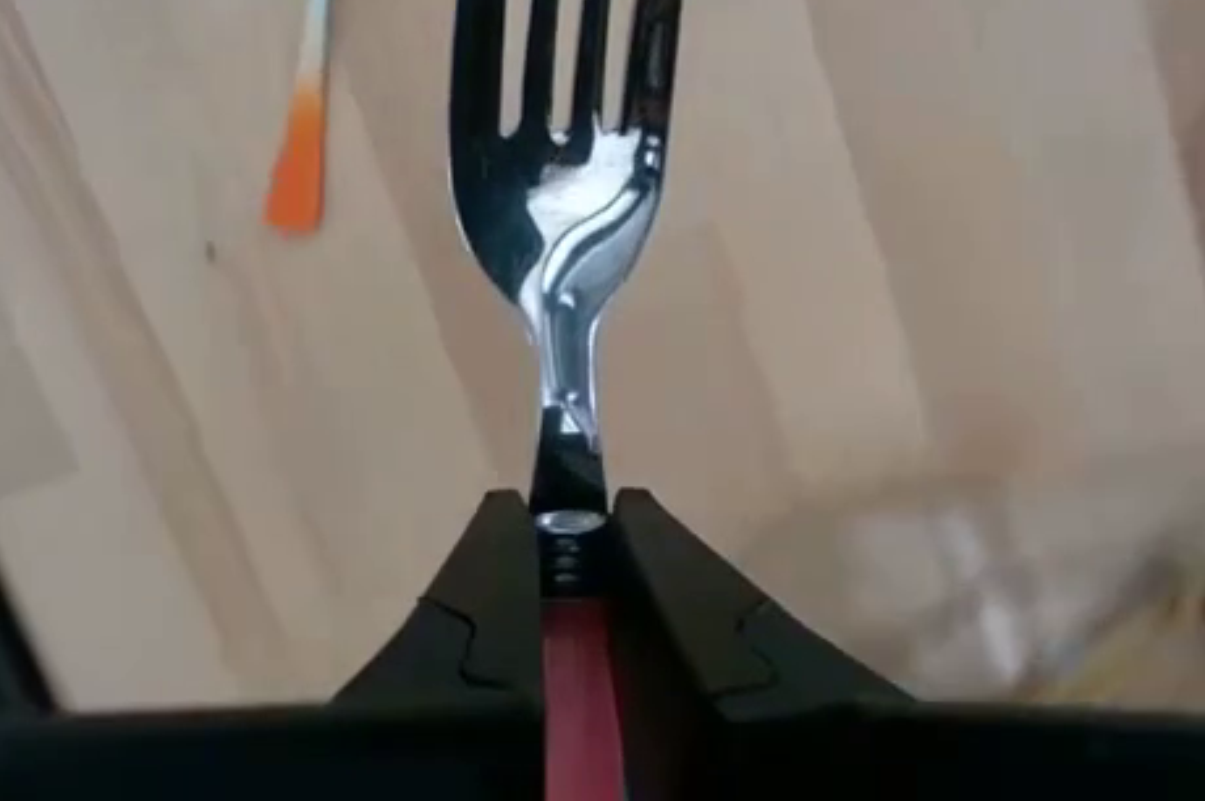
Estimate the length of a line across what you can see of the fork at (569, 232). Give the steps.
Actual size: about 2.3 cm
Edge pixels: (459, 222), (644, 240)
Size in the image = sqrt((644 - 459)^2 + (240 - 222)^2) = 186 px
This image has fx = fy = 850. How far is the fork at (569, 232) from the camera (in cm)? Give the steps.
Distance from the camera = focal length * actual size / size in the image = 850 * 2.3 / 186 = 10.5 cm
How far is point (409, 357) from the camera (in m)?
0.284
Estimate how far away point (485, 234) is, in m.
0.106
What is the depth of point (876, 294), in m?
0.270
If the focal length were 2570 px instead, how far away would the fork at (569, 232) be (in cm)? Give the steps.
Distance from the camera = focal length * actual size / size in the image = 2570 * 2.3 / 186 = 31.8 cm
